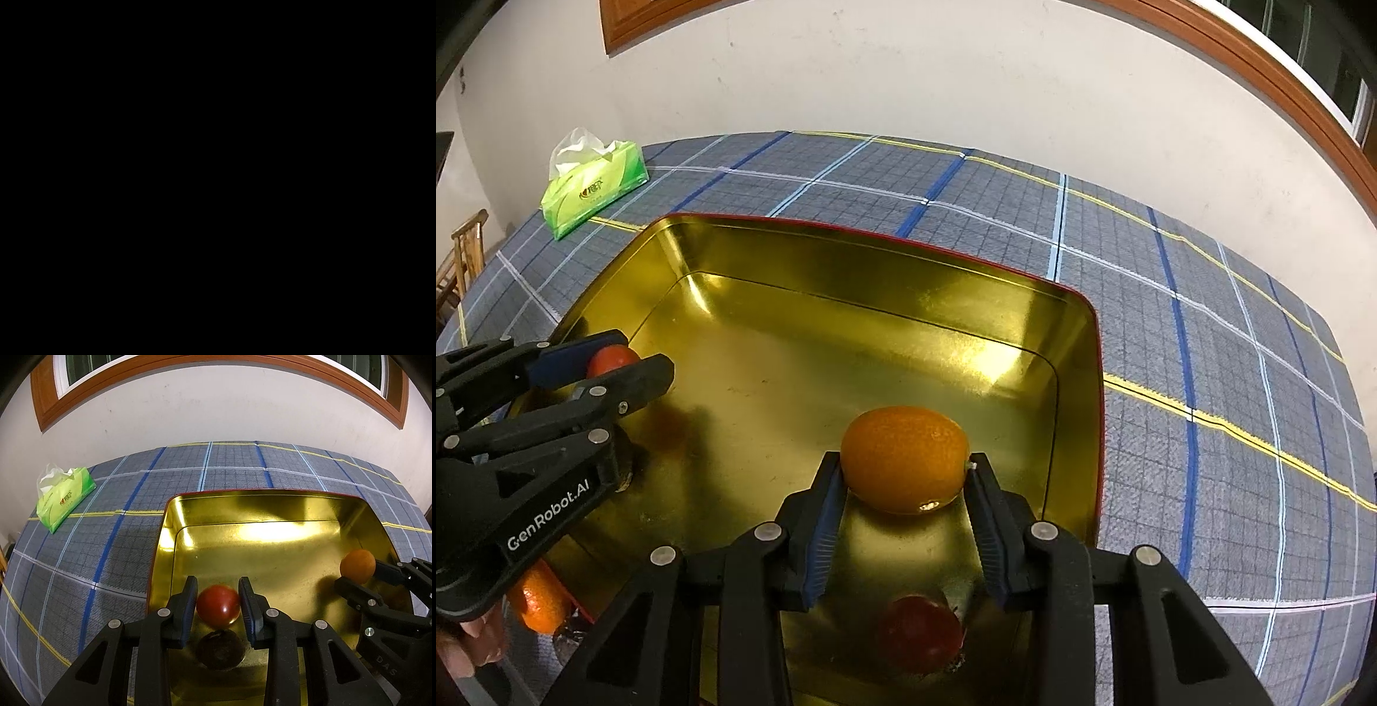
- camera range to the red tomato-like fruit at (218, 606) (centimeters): 10.9
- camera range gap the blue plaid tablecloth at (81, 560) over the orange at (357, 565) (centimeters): 6.2
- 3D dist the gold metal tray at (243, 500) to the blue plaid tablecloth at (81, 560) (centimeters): 21.5
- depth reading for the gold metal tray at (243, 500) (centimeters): 15.8
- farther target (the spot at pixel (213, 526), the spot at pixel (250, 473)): spot at pixel (250, 473)
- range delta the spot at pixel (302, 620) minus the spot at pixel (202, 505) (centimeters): -3.9
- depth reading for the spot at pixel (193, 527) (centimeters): 18.2
